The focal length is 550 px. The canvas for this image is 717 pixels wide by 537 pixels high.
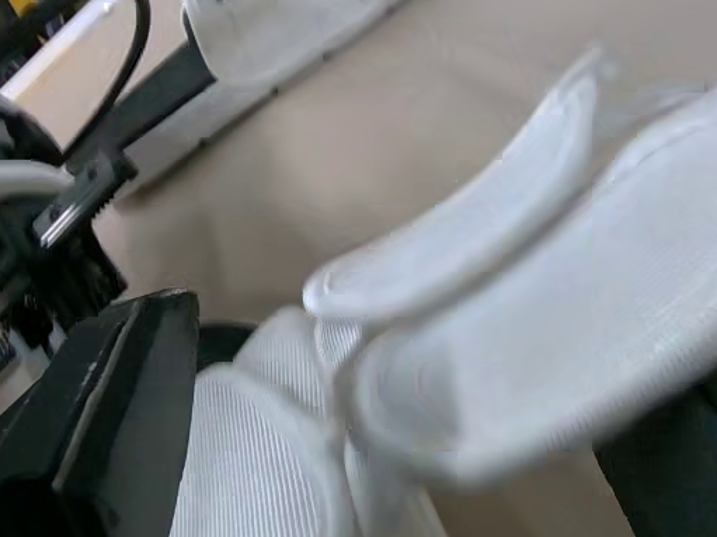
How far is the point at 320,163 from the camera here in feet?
0.782

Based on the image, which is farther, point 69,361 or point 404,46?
point 404,46

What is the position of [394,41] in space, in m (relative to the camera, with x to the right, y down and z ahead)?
(0.018, -0.112, 0.267)

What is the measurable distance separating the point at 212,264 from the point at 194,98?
110mm

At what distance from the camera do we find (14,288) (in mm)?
187

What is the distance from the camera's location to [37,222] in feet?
0.625

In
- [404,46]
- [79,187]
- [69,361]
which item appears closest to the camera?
[69,361]

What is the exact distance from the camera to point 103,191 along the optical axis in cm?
17.4

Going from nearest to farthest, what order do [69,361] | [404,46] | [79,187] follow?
[69,361] → [79,187] → [404,46]

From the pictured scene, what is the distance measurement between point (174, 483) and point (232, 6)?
25.4 cm

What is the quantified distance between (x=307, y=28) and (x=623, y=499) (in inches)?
10.73

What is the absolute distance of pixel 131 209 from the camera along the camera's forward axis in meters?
0.307

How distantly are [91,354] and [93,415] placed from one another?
0.011m

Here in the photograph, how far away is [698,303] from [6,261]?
0.201 m

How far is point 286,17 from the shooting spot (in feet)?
0.923

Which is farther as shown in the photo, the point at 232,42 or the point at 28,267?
the point at 232,42

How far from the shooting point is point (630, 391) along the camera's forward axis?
0.221ft

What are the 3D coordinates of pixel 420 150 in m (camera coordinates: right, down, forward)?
(0.023, -0.045, 0.208)

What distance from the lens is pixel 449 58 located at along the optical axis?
0.769 ft

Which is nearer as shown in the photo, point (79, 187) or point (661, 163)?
point (661, 163)

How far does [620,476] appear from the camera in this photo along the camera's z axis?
7.3 cm

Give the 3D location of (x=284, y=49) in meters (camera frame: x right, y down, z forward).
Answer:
(-0.040, -0.119, 0.291)

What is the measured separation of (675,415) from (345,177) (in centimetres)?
17.1
